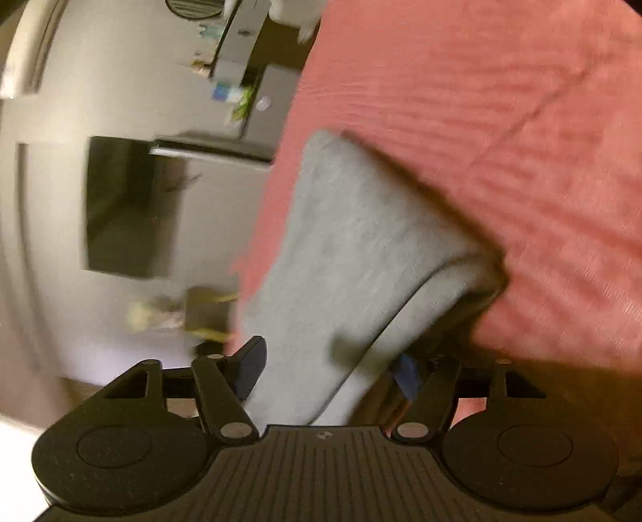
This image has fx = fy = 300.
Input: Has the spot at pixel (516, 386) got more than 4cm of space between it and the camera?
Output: Yep
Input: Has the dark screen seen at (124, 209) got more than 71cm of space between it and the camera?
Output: Yep
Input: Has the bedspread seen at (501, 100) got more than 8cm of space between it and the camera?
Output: Yep
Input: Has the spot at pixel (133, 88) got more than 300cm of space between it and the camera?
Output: Nope
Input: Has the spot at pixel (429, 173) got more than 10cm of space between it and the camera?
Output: Yep
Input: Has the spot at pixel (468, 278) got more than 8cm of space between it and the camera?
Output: Yep
